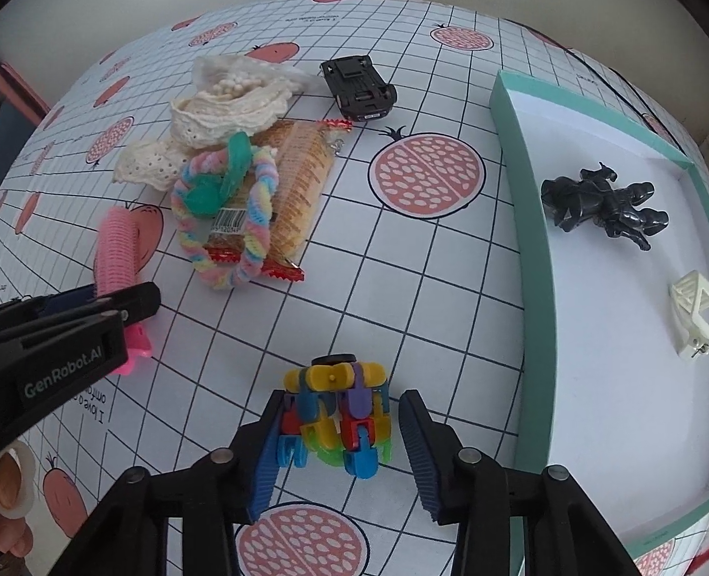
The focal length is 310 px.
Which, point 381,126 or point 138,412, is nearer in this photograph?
point 138,412

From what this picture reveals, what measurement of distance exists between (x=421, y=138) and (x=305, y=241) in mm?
98

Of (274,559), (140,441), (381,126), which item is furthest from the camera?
(381,126)

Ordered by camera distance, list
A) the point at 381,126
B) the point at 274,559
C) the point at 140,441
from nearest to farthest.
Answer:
the point at 274,559 → the point at 140,441 → the point at 381,126

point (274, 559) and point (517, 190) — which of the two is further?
point (517, 190)

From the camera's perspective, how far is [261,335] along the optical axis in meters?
0.139

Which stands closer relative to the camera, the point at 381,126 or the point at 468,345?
the point at 468,345

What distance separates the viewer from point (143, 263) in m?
0.161

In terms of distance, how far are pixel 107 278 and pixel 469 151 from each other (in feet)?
0.735

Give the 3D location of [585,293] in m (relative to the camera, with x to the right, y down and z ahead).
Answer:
(0.123, 0.000, 0.131)

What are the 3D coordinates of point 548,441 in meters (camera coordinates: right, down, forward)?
(0.073, 0.054, 0.086)

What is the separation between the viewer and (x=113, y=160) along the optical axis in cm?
20.6

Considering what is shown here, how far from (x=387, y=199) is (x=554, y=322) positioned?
10.2 centimetres

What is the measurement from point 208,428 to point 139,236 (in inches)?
5.30

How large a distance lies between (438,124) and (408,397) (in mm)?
167

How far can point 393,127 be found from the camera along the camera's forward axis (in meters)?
0.177

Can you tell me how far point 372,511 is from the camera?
0.109 meters

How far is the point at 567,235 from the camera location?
0.142 meters

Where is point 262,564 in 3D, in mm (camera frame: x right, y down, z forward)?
(-45, 135, 101)

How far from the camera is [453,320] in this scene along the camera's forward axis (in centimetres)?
13.5

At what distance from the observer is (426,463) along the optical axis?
78 millimetres

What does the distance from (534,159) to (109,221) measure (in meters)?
0.272

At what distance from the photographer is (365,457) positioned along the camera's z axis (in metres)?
0.091
